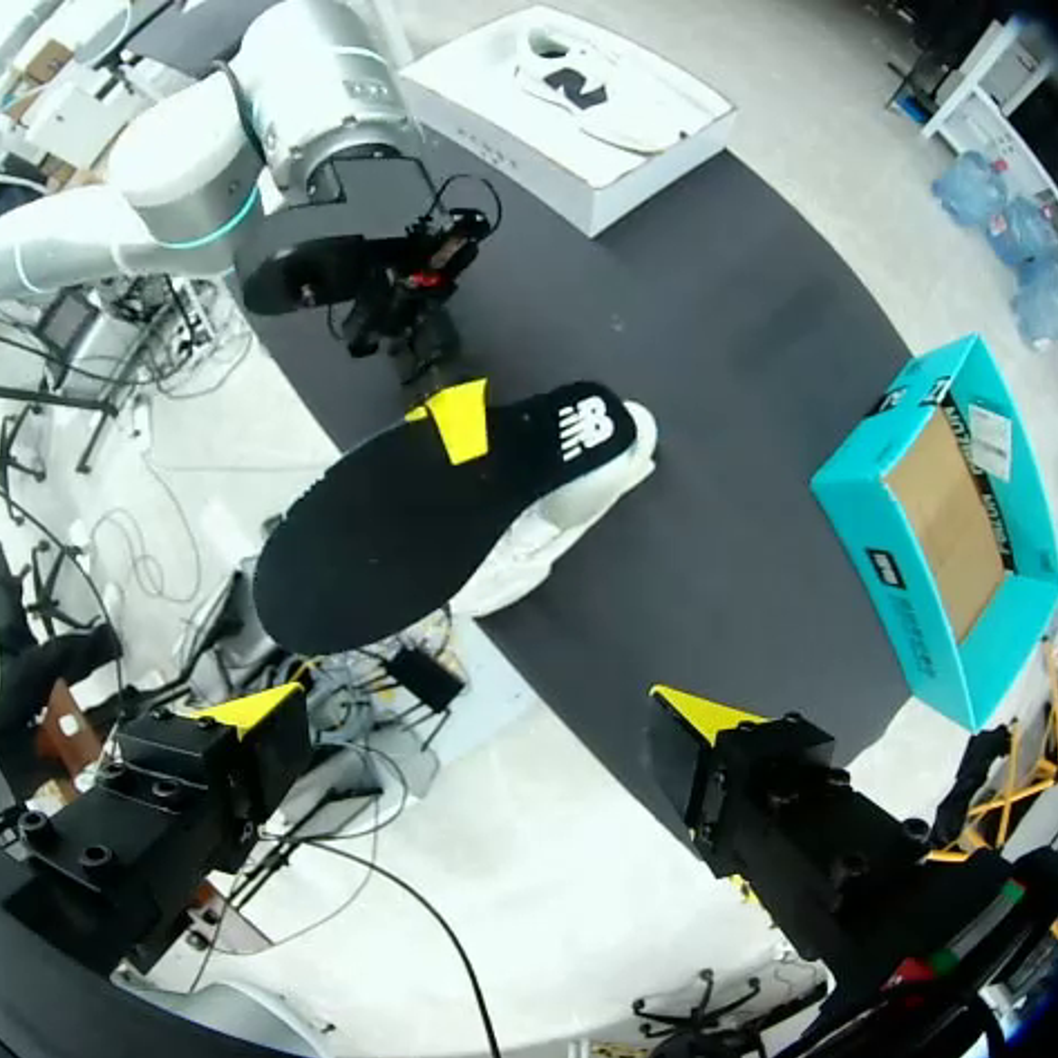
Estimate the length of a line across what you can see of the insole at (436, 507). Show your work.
Real size ≈ 7.9 cm
Endpoints: (376, 437), (481, 560)
Size in pixels = √((481 − 376)² + (560 − 437)²) = 162 px
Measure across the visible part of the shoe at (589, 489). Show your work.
Real size ≈ 27.1 cm
Endpoints: (471, 617), (654, 420)
Size in pixels = √((654 − 471)² + (617 − 420)²) = 269 px
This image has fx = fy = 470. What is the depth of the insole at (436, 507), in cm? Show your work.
Distance = focal length × real size ÷ size in pixels = 470 × 7.9 ÷ 162 = 22.9 cm
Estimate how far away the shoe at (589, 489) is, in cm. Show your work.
Distance = focal length × real size ÷ size in pixels = 470 × 27.1 ÷ 269 = 47.3 cm
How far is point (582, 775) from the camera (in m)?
1.31
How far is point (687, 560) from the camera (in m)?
0.50
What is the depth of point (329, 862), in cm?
150.1
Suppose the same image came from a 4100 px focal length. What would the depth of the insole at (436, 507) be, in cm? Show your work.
Distance = focal length × real size ÷ size in pixels = 4100 × 7.9 ÷ 162 = 199.9 cm
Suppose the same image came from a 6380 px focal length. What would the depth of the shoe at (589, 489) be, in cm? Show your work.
Distance = focal length × real size ÷ size in pixels = 6380 × 27.1 ÷ 269 = 642.7 cm
